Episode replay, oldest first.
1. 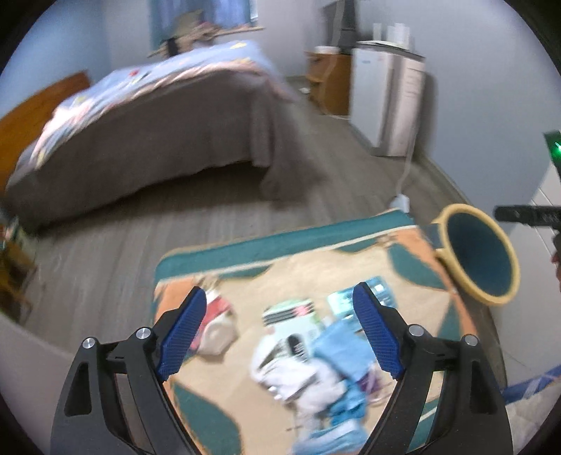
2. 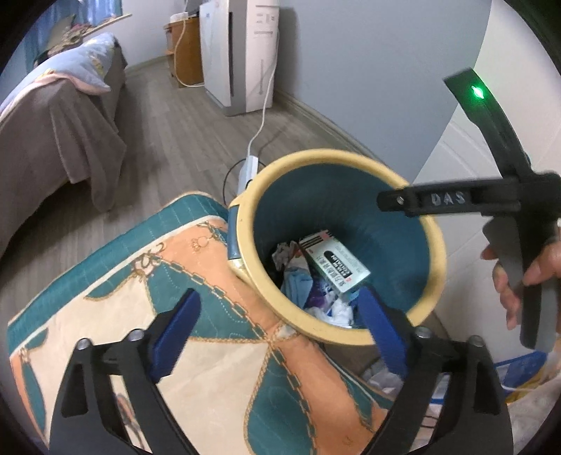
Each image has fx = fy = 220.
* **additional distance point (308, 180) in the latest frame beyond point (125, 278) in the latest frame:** 0.110 metres
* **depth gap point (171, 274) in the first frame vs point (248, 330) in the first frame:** 0.054 metres
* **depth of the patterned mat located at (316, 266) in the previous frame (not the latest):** 0.346 metres
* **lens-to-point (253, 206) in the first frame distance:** 0.797 metres
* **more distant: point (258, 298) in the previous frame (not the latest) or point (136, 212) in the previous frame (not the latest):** Point (136, 212) in the previous frame (not the latest)
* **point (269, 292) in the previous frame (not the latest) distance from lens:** 0.324 metres
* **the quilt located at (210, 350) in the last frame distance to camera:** 0.174 metres
